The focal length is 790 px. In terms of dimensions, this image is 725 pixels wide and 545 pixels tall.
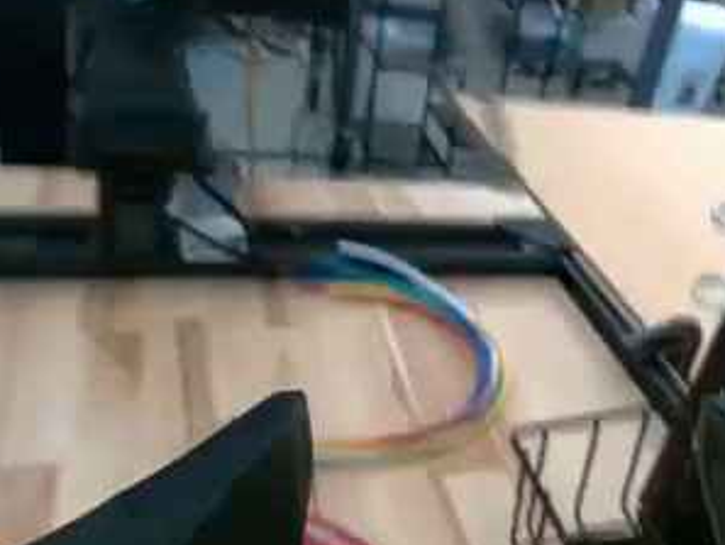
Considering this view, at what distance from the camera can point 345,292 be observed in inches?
25.37

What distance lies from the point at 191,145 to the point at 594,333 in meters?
0.351

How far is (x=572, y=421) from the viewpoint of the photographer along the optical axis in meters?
0.531

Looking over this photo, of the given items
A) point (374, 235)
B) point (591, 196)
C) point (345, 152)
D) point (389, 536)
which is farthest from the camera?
point (345, 152)

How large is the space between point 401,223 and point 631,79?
2.640 m

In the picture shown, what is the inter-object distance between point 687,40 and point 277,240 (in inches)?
111.27

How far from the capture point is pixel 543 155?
1.014m

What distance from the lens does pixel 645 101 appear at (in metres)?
3.033

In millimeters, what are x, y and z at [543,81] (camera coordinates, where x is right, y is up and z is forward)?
(716, 747, 3065)

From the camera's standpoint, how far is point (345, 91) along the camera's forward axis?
9.098ft

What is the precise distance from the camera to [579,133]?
111.0 centimetres

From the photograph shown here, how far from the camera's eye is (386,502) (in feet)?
1.518

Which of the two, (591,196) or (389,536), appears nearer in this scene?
(389,536)

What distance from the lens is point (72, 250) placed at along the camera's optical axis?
2.060ft

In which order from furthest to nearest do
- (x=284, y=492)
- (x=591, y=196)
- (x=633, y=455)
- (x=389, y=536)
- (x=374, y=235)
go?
(x=591, y=196) > (x=374, y=235) > (x=633, y=455) > (x=389, y=536) > (x=284, y=492)

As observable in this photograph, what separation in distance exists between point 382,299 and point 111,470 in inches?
10.31

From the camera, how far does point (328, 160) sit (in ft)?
9.253

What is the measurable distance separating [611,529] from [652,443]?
9.8cm

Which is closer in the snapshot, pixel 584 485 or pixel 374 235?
pixel 584 485

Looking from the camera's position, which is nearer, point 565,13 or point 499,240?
point 499,240

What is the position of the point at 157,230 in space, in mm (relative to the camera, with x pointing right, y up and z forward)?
(-156, 31, 625)

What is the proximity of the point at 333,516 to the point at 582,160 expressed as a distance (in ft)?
2.336

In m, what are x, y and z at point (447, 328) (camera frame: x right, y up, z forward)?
(0.070, -0.045, 0.625)
